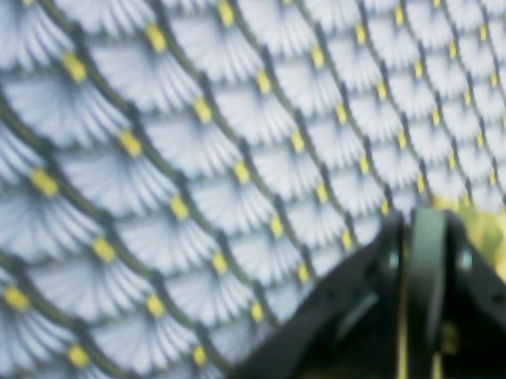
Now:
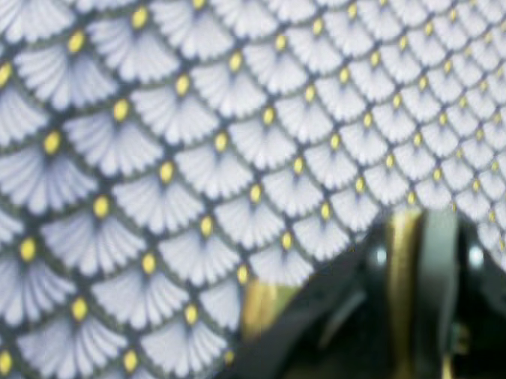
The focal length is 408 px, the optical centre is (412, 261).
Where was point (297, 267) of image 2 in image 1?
[463, 186]
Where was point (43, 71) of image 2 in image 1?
out of view
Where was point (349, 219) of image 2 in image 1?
[501, 150]
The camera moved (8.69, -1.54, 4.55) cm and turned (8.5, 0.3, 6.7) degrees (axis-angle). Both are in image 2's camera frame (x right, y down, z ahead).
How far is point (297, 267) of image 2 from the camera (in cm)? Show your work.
Match in image 1: (463, 186)
Lens distortion: small
Corrected for the turn = (463, 186) rotated by (-8.5, -0.3, -6.7) degrees = (455, 242)
Shift in x = 455 - 297 = 158 px
Pixels from centre = 455 - 412 = 43 px
Depth = (focal length * move right - pixels from centre * move ahead) / shift = (408 * 8.69 - 43 * 4.55) / 158 = (3545.52 - 195.65) / 158 = 3349.87 / 158 = 21.2 cm
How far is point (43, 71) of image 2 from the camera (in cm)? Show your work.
Match in image 1: out of view, so can't triangulate
Estimated depth: about 15.3 cm
